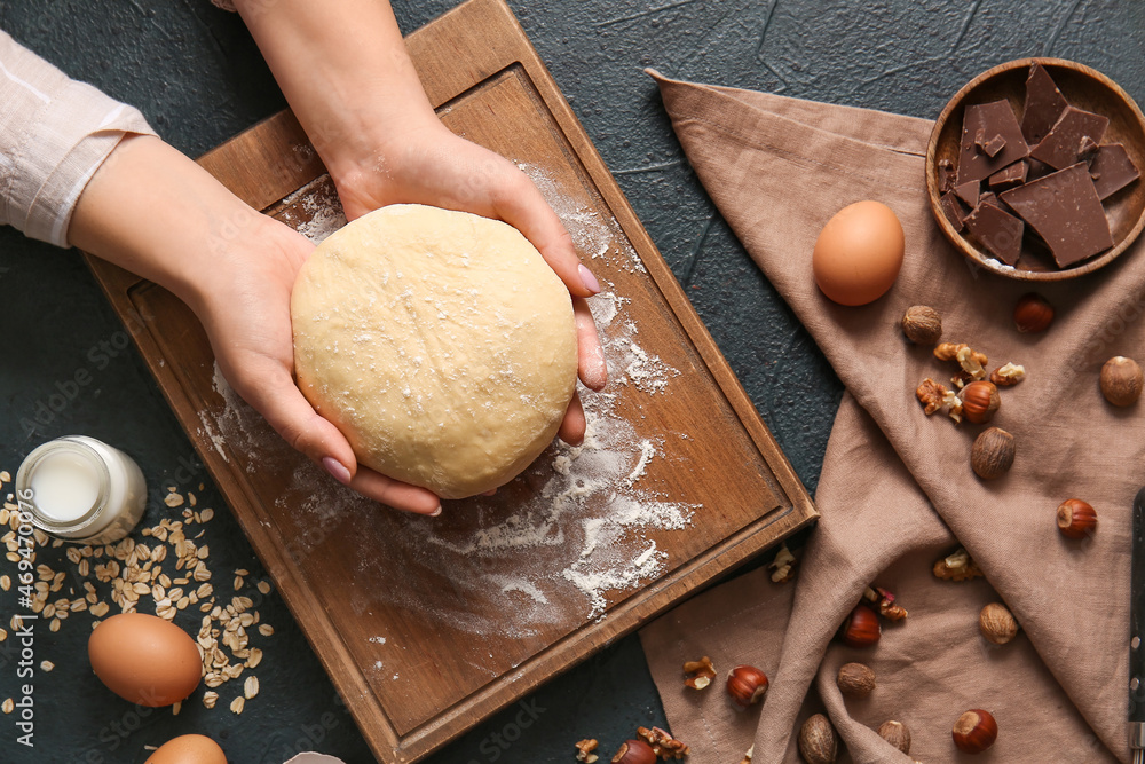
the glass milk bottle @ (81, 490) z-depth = 54.3cm.
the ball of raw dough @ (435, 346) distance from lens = 46.9cm.
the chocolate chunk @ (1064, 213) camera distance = 52.9cm.
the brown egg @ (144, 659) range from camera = 52.7cm.
